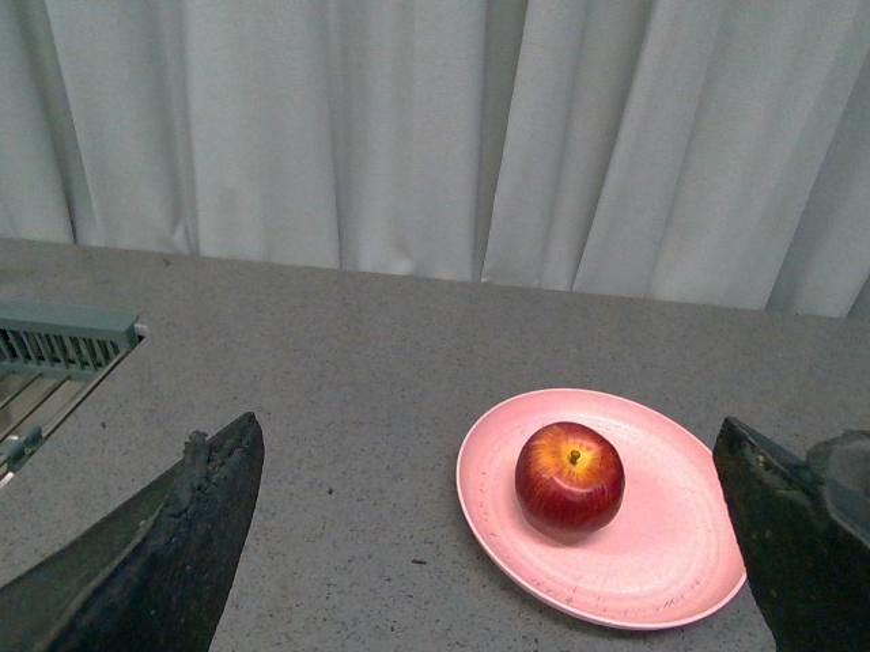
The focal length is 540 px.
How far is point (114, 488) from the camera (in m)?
0.434
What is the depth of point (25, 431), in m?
0.503
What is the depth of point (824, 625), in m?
0.075
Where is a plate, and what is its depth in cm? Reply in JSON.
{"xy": [662, 567], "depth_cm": 39.3}
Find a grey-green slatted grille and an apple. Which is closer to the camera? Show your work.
Grey-green slatted grille: pixel (59, 349), depth ~ 64.6 cm
Apple: pixel (568, 478), depth ~ 37.6 cm
Comparison: 37.6 < 64.6
Closer to the camera: apple
